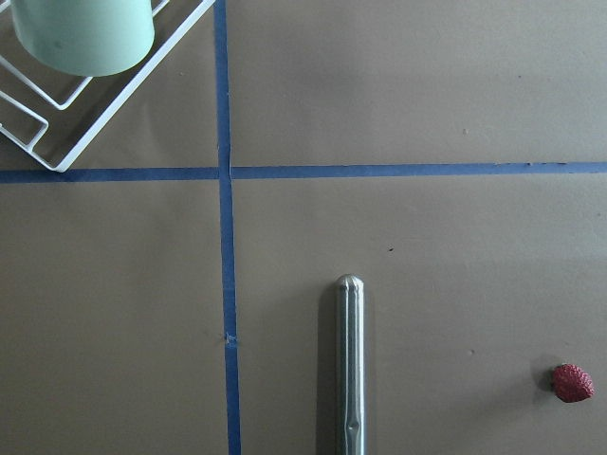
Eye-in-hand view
Q: Quick check: how far is the surface at (561, 266) from the surface at (227, 16)? Roughly is fine.
A: 36 cm
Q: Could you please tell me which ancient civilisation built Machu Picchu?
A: The Inca
Q: Camera distance of the surface at (60, 64)? Roughly is fine.
A: 24 cm
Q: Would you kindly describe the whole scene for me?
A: A brownish-grey surface is divided by crossing strips of blue tape. A pale green, rounded object sits on a white wire rack in the top left corner. A shiny metal rod lies near the bottom centre, and a small red berry-like object is at the lower right.
Q: Is the cup rack at pixel (56, 114) in excess of 50 cm from the lens? Reply YES or NO.
A: NO
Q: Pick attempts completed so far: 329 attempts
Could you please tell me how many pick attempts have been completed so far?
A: So far, 329 pick attempts have been completed.
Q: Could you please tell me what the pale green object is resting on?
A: A white wire rack
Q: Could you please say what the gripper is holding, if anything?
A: Nothing that can be seen; no gripper is in view
Q: Could you tell me how far apart the surface at (386, 343) and the cup rack at pixel (56, 114) really are? Roughly is fine.
A: 32 cm
